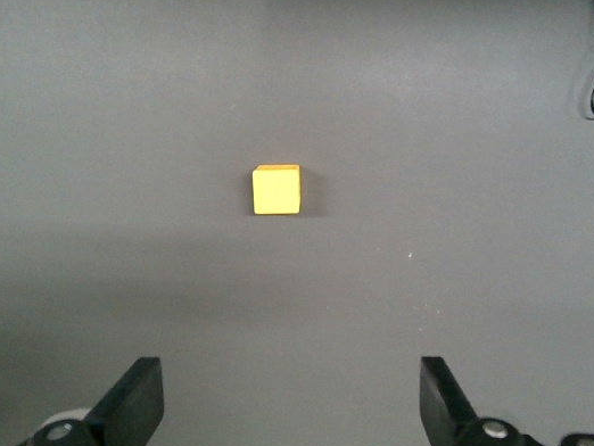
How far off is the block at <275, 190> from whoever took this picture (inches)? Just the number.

19.5

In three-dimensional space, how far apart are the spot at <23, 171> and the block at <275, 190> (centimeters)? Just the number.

32.1

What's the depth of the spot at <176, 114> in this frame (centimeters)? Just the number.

52.8

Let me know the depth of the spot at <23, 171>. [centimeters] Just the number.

55.0

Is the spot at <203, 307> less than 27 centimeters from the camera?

No.

